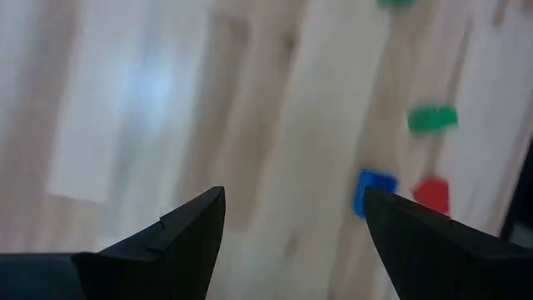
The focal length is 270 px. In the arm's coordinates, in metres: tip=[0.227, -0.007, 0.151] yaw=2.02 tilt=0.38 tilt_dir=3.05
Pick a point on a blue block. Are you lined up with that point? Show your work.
Blue block: pixel (375, 179)
Where the gripper would land: (248, 169)
Gap right in the picture ≈ 0.130 m
Gap up in the picture ≈ -0.013 m
Picture right, in the arm's axes = (cos(yaw), sin(yaw)) = (cos(2.02), sin(2.02)) = (-0.434, 0.901)
Picture up, in the arm's axes = (-sin(yaw), cos(yaw)) = (-0.901, -0.434)
Move = gap right × picture right + gap up × picture up = 0.130 × (-0.434, 0.901) + (-0.013) × (-0.901, -0.434) = (-0.045, 0.123) m
Target = tip + move = (0.227, -0.007) + (-0.045, 0.123) = (0.182, 0.116) m
Distance to move = √((-0.045)² + 0.123²) = 0.131 m
Lined up (within 0.02 m)? 0.131 ≥ 0.02, so no
